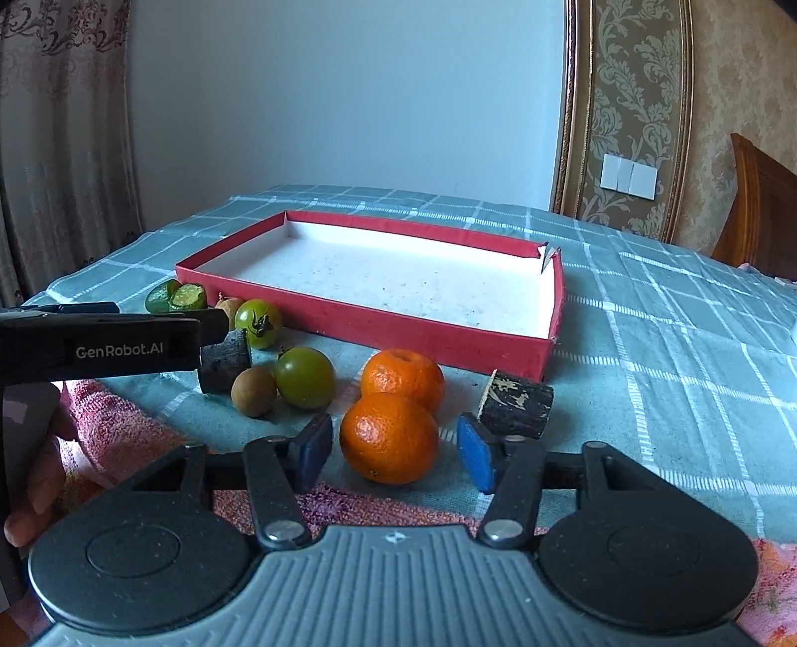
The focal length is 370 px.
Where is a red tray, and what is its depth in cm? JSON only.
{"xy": [377, 326], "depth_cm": 24.0}
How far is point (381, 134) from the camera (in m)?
0.844
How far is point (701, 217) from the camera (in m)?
0.818
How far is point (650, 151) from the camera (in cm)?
71.2
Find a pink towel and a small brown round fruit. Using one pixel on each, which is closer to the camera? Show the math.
Pink towel: at (113, 439), depth ≈ 15.1 cm
Small brown round fruit: at (253, 390), depth ≈ 18.8 cm
Depths: 15.1 < 18.8
Closer: pink towel
